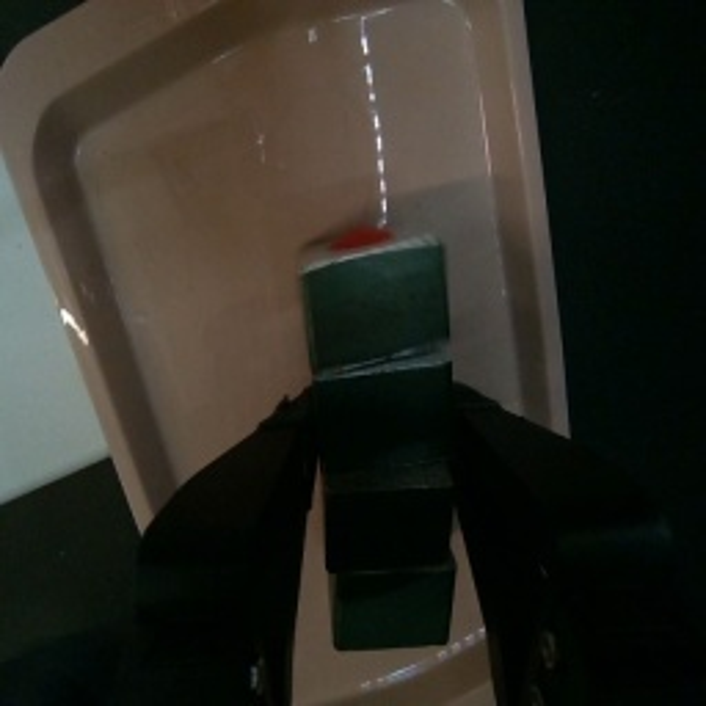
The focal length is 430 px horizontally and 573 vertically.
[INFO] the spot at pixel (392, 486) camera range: 110 mm
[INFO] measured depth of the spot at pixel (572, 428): 170 mm
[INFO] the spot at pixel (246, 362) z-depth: 149 mm
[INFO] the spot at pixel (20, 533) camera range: 155 mm
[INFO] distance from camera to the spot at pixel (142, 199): 135 mm
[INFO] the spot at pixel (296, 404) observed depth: 124 mm
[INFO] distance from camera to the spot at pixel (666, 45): 143 mm
